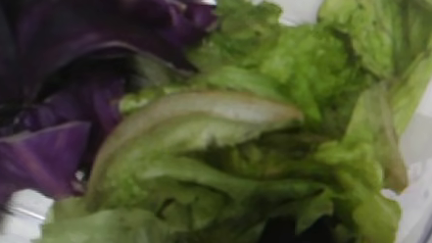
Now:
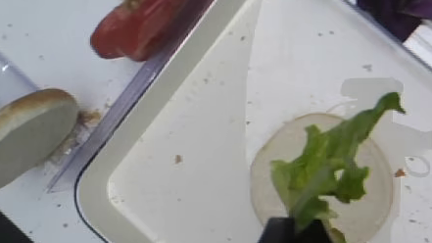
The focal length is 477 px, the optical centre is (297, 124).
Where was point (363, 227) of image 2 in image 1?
out of view
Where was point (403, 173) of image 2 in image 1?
out of view
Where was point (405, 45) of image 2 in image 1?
[9, 229]
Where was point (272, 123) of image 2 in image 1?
out of view
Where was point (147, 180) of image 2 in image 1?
out of view
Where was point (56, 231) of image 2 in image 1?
out of view
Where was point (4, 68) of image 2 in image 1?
out of view
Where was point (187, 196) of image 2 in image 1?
out of view
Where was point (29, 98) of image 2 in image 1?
out of view
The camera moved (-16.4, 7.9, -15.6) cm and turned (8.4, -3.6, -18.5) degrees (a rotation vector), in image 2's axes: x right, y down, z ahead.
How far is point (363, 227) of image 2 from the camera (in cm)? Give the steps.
Same point in image 1: out of view, so can't triangulate
Depth by eye ~ 31.6 cm
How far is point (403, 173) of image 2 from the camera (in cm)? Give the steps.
Same point in image 1: out of view, so can't triangulate
Depth by eye ~ 32.2 cm
